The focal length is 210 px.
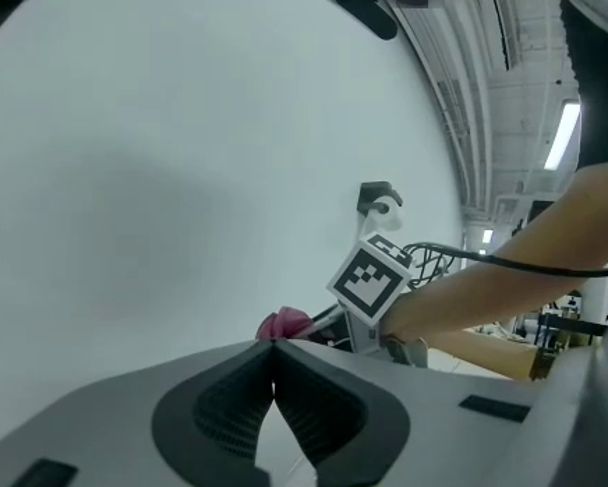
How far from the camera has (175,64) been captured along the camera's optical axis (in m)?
0.25

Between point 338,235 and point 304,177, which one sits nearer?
point 304,177

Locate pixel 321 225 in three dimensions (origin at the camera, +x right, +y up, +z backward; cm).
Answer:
(4.7, 4.9, -56.8)

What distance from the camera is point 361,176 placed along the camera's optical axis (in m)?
0.70

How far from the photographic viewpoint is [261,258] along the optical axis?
1.429 feet

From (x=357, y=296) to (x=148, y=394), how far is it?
20.3 centimetres

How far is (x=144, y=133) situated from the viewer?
0.791 ft

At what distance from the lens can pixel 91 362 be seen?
0.682ft

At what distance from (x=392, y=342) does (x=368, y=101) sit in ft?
2.78

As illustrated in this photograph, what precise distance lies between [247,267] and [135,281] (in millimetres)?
208

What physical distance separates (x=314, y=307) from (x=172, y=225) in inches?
16.87

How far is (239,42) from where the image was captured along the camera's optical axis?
32.8 centimetres

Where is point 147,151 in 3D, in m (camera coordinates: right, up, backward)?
(-0.236, 0.142, -0.250)

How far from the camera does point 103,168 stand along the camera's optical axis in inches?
8.16

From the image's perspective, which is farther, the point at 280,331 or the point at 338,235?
the point at 338,235

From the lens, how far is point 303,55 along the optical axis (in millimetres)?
464

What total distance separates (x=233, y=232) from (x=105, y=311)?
0.26 m

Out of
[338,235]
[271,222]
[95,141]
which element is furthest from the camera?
[338,235]

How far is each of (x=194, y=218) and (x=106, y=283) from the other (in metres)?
0.18

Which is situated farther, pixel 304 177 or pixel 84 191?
pixel 304 177

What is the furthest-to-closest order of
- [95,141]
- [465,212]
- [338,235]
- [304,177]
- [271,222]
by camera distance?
[465,212] → [338,235] → [304,177] → [271,222] → [95,141]

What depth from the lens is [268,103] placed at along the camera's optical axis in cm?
40.4

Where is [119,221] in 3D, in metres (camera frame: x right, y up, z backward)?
(-0.266, 0.030, -0.235)
